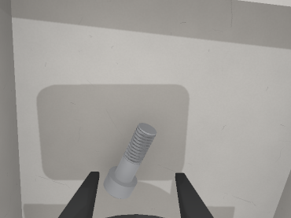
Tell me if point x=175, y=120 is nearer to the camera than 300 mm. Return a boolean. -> true
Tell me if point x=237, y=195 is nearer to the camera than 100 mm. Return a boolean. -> false
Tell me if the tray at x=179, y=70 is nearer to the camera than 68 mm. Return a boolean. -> false
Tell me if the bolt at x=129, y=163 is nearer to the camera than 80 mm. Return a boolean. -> false
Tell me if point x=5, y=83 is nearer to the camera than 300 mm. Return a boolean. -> true
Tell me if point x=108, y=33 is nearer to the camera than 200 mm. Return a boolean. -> true
